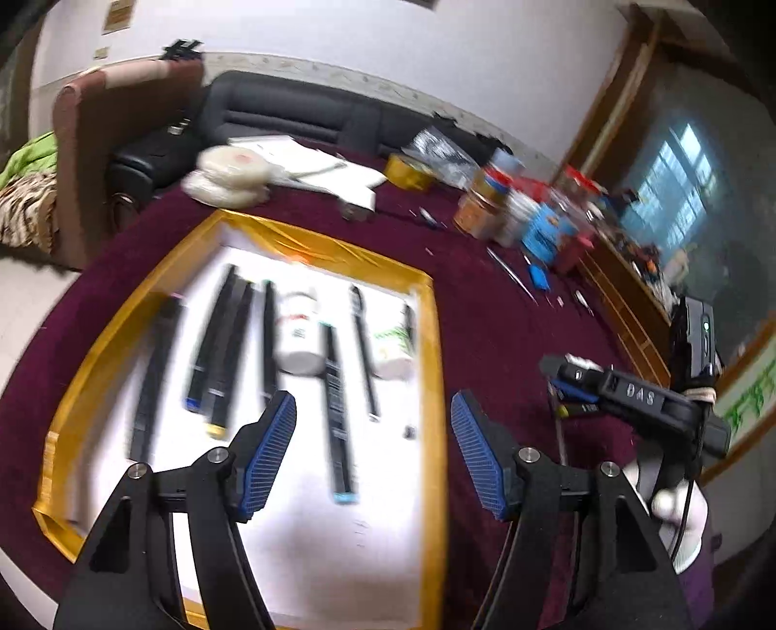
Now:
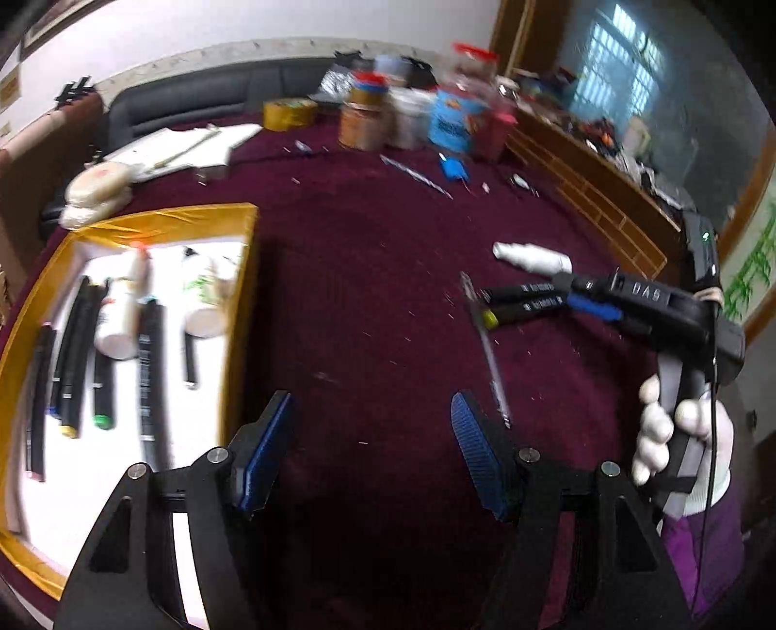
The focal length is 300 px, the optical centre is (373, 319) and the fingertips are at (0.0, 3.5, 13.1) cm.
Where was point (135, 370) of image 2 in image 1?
[319, 390]
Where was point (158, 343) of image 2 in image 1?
[339, 370]
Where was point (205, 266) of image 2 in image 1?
[396, 318]
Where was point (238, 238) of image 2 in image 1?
[399, 295]
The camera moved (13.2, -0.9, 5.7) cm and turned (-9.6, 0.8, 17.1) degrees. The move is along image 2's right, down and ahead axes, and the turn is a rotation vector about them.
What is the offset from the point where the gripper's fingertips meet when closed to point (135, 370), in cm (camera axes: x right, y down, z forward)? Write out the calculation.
Match in image 1: (319, 390)
Lens distortion: too large to triangulate
Estimated depth ≈ 16.2 cm
Right of the camera ≈ -17.0 cm
Down from the camera ≈ 3.6 cm
From the fingertips = (right, down, depth) - fingertips = (-17.0, 3.6, 16.2) - (0.0, 3.5, 13.1) = (-17.0, 0.1, 3.1) cm
Would closing now pinch that exact spot? no
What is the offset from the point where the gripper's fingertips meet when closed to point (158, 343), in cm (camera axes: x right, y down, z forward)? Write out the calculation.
Match in image 1: (339, 370)
Lens distortion: too large to triangulate
Estimated depth ≈ 17.4 cm
Right of the camera ≈ -15.4 cm
Down from the camera ≈ 1.7 cm
From the fingertips = (right, down, depth) - fingertips = (-15.4, 1.7, 17.4) - (0.0, 3.5, 13.1) = (-15.4, -1.8, 4.3) cm
Would closing now pinch that exact spot? no
